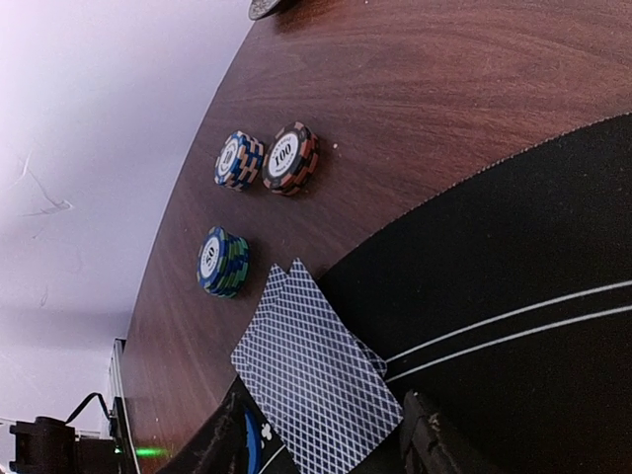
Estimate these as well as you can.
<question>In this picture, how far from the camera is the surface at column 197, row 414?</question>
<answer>8.1in.</answer>
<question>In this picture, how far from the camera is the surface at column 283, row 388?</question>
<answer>5.4in.</answer>
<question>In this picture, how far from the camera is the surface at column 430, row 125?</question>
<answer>4.8in.</answer>
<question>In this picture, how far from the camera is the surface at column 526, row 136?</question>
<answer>3.6in.</answer>
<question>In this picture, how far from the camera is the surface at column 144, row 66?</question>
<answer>13.6in.</answer>
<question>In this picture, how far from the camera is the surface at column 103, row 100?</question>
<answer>13.3in.</answer>
